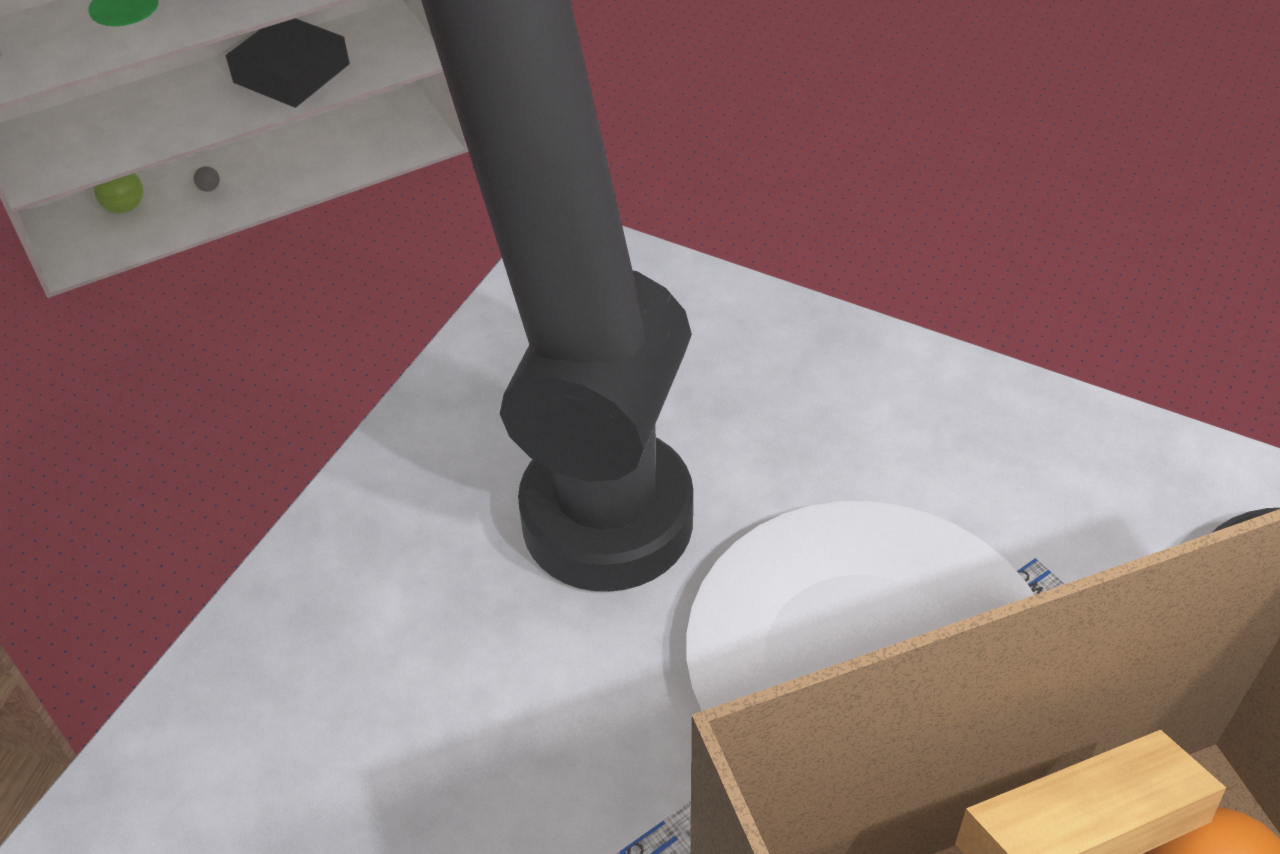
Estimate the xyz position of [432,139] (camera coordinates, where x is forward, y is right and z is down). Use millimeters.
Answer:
(2514, -366, -507)

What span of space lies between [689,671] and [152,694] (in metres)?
0.296

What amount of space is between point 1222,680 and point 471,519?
1.390 feet

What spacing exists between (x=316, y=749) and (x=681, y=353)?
28.7 cm

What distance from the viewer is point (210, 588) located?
1.912 m

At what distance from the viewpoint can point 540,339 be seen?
703 mm

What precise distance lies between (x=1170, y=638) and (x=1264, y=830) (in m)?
0.089

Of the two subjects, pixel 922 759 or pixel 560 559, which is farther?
pixel 560 559

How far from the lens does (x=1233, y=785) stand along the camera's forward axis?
0.732 m

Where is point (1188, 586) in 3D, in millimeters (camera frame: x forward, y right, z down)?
(588, 226, 66)

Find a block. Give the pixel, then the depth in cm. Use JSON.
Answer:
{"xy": [1099, 805], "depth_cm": 58.4}

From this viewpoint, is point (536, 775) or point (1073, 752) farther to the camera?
point (536, 775)

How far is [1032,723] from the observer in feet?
2.081

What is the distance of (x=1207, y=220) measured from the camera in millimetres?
2343

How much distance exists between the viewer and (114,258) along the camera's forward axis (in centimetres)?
233.1

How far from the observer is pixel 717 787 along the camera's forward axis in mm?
515

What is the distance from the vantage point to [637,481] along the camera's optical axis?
2.578 feet
